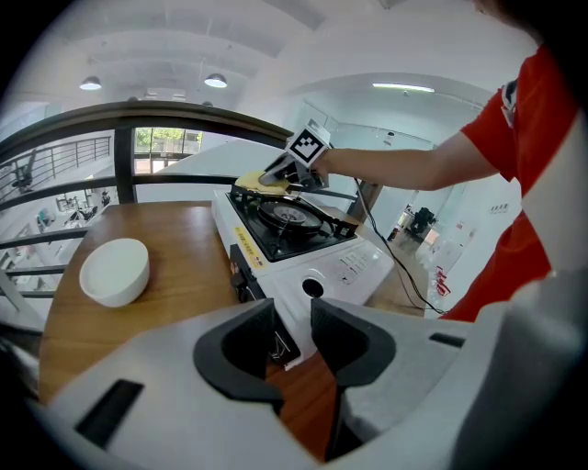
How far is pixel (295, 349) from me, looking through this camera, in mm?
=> 86 millimetres
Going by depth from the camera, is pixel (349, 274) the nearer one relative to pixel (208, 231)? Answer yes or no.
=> Yes
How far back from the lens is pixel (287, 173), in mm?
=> 326 millimetres
